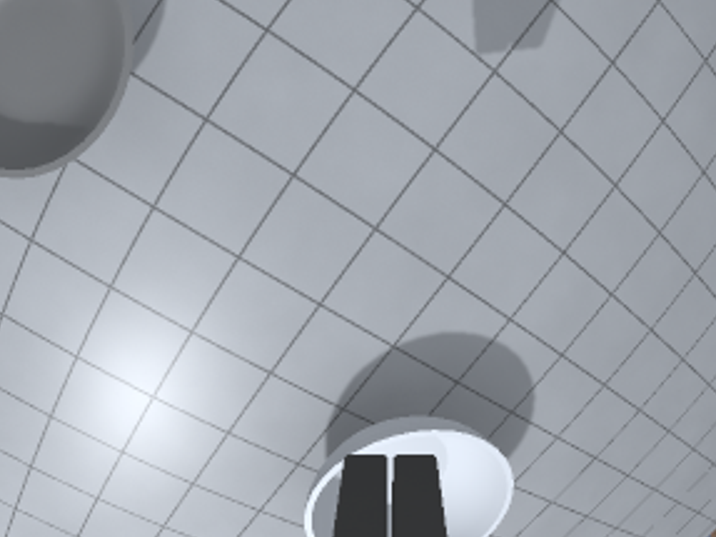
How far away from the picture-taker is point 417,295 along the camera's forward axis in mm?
227

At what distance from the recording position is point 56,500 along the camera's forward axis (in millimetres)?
241

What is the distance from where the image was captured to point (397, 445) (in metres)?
0.251

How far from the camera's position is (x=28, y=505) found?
0.240 metres

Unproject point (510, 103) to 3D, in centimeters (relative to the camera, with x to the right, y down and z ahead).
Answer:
(5.8, -6.4, 20.2)

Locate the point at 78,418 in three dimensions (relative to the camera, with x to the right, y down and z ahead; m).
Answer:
(-0.128, 0.067, 0.225)

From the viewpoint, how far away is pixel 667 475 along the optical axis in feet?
1.011

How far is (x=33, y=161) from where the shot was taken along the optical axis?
0.166 metres

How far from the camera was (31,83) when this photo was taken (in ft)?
0.549

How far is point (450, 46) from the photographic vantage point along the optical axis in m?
0.190

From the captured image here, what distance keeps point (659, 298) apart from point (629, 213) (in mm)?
54

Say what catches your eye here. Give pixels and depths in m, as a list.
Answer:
- bowl [460, 478]: 0.260 m
